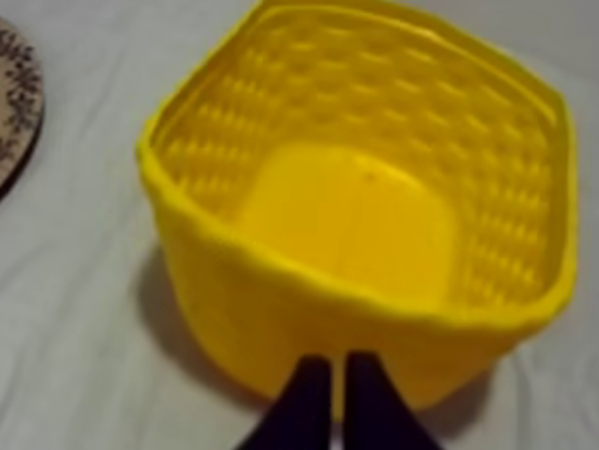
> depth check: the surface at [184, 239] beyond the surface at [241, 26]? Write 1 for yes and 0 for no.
0
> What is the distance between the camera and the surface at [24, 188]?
14 inches
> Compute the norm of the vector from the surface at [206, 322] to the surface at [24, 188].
6 inches
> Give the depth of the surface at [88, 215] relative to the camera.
14 inches
